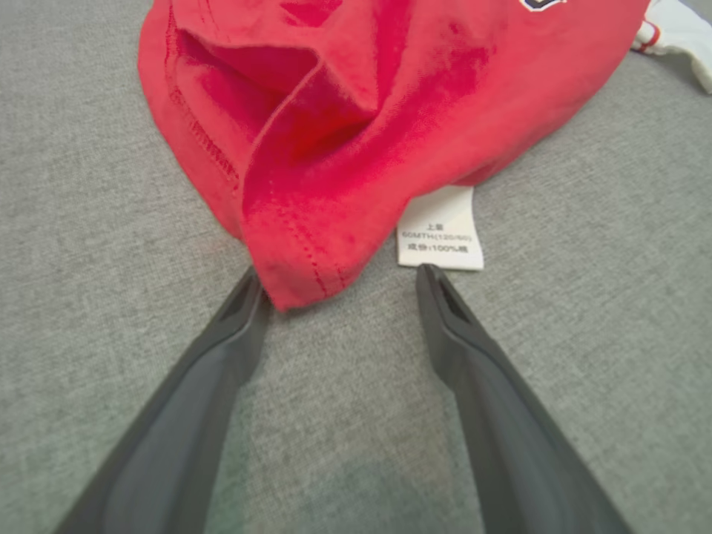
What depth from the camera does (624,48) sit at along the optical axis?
0.545 ft

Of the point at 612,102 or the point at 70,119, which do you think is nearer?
the point at 70,119

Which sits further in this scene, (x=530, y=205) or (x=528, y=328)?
(x=530, y=205)

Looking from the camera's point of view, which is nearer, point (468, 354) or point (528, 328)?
point (468, 354)

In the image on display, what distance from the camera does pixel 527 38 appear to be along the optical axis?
17.5 centimetres

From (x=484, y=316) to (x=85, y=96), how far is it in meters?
0.162

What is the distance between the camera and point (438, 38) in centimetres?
12.9

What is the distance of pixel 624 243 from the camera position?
12.4 centimetres

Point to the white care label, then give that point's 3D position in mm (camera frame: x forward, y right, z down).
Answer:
[440, 238], at (112, 26, -9)

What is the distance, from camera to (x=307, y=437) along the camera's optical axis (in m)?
0.081

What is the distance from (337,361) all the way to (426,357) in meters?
0.023

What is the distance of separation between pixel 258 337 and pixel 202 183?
5.4 cm

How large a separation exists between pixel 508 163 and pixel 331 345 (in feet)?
0.305

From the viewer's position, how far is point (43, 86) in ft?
0.424

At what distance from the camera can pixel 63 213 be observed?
99 millimetres

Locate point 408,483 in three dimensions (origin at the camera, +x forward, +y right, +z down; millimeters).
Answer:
(81, 11, 47)

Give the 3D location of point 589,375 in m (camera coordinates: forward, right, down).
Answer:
(0.100, 0.062, 0.029)

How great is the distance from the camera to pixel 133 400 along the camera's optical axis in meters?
0.079
